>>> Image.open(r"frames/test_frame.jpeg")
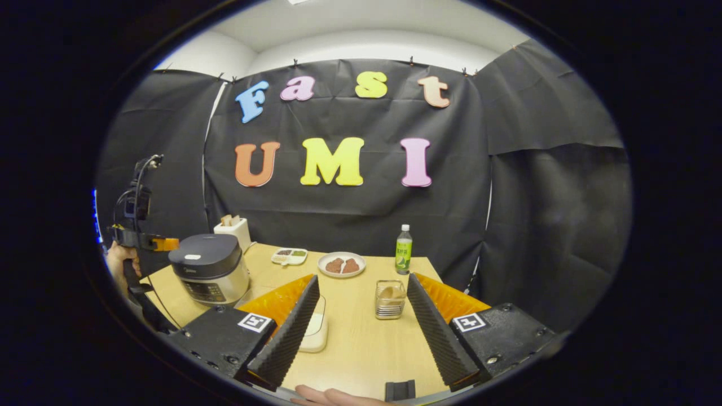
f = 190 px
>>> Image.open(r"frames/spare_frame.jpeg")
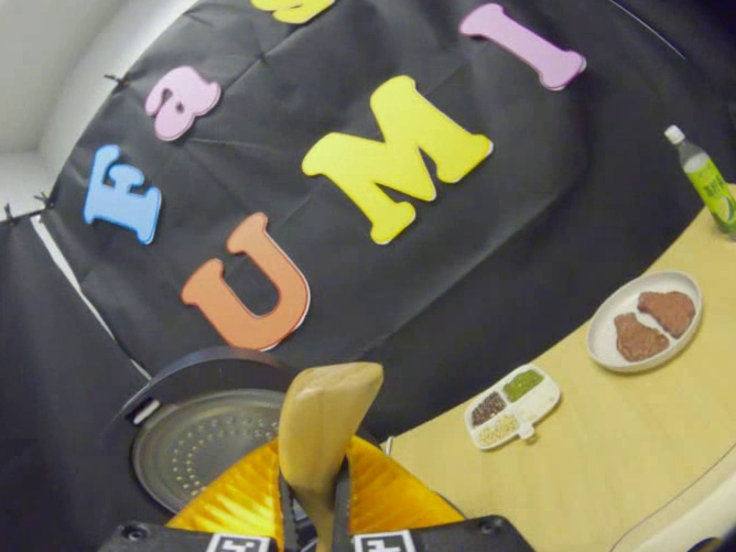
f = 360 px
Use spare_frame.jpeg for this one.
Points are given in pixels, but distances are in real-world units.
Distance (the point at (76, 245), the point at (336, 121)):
81 centimetres
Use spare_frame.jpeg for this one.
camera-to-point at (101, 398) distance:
72 centimetres
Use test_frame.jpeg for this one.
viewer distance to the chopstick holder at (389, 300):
39 centimetres
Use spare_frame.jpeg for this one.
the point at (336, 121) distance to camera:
75 centimetres
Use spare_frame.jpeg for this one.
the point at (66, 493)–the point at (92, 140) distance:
120 centimetres
